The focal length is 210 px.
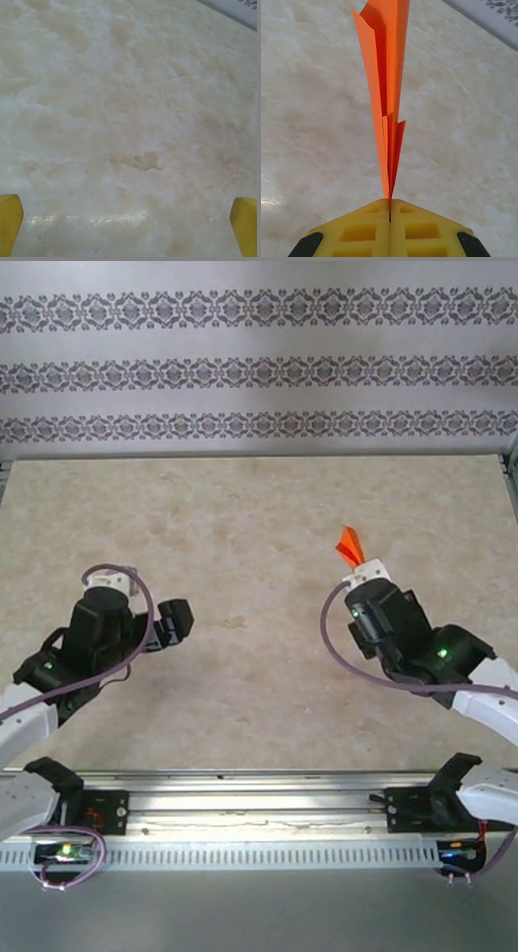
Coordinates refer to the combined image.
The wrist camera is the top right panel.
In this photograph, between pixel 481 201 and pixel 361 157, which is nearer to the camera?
pixel 361 157

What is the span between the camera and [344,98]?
0.306 meters

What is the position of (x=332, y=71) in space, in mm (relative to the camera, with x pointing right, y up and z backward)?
(-85, 85, -313)

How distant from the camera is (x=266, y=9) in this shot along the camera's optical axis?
302mm

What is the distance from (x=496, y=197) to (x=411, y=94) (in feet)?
0.760

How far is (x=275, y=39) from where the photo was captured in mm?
293

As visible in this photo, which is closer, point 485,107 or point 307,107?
point 307,107

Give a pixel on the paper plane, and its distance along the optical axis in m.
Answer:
(388, 91), 0.091 m

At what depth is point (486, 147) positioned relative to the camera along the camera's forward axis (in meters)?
0.394

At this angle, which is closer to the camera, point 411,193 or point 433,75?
point 411,193

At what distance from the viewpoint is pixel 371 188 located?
279mm

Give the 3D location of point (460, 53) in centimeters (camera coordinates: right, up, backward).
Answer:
(15.1, 16.1, -45.4)

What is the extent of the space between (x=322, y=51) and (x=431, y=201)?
277 mm

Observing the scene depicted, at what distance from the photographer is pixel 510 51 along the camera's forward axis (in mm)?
546

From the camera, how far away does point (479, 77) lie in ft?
1.494

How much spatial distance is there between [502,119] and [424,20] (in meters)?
0.265

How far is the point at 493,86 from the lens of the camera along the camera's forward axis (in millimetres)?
466

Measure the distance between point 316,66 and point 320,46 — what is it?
3.8 centimetres
